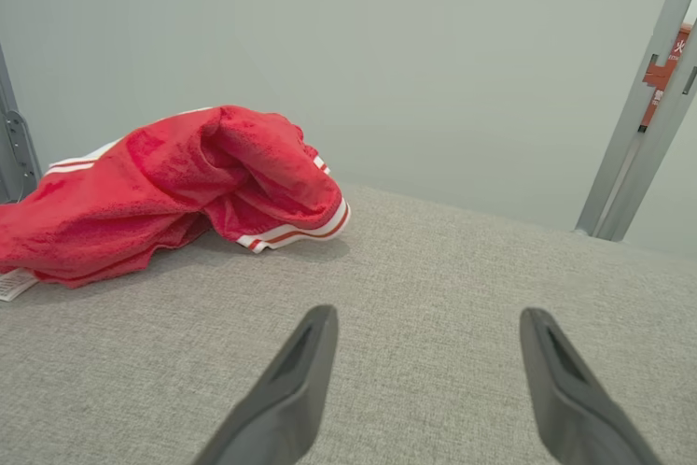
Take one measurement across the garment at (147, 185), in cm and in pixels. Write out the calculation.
Actual size ≈ 6.9 cm
Opposite edges: (137, 129), (159, 247)
Size in pixels = √((159 - 137)² + (247 - 129)²) = 120 px
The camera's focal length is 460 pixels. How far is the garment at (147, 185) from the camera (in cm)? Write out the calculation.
Distance from the camera = focal length × actual size / size in pixels = 460 × 6.9 / 120 = 26.4 cm
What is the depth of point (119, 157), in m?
0.253
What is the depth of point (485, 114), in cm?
65.8
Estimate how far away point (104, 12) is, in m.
0.648
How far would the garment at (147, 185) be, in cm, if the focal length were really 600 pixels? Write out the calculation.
Distance from the camera = focal length × actual size / size in pixels = 600 × 6.9 / 120 = 34.5 cm
